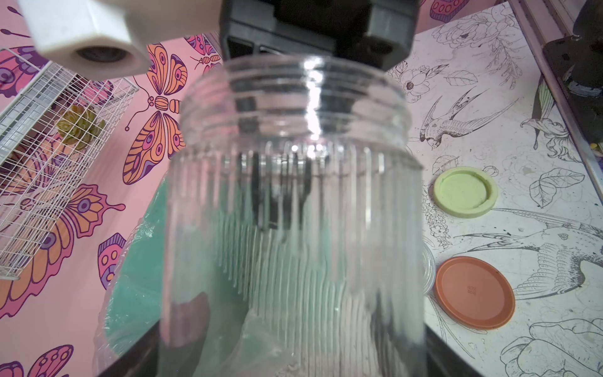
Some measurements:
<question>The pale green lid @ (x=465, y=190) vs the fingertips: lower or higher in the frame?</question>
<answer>higher</answer>
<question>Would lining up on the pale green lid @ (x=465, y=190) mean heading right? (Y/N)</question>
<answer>Y</answer>
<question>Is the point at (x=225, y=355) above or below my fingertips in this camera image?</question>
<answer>below</answer>
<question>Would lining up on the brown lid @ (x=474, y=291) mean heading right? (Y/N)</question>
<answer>Y</answer>
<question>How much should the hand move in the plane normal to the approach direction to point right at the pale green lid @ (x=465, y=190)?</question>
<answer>right by 28.3 cm, then down by 7.4 cm</answer>
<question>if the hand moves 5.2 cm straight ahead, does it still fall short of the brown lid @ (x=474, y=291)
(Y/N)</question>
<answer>Y</answer>
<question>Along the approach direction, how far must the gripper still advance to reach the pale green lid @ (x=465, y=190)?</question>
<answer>23.9 cm</answer>
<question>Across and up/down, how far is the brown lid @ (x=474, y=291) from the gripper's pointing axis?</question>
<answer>right by 24.1 cm, then down by 15.5 cm</answer>
